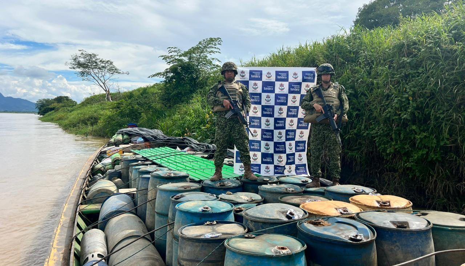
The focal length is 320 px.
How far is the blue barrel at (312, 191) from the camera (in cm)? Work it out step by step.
Edge pixels: (303, 190), (325, 191)
Physical span ≈ 26.8 cm
Span in the image = √((325 − 303)² + (191 − 190)²) = 22 px
Distance = focal length × physical span / span in the image = 320 × 26.8 / 22 = 389.8 cm
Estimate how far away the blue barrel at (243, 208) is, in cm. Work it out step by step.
Edge pixels: (234, 220), (260, 204)
Physical span ≈ 31.9 cm
Span in the image = √((260 − 234)² + (220 − 204)²) = 31 px
Distance = focal length × physical span / span in the image = 320 × 31.9 / 31 = 329.3 cm
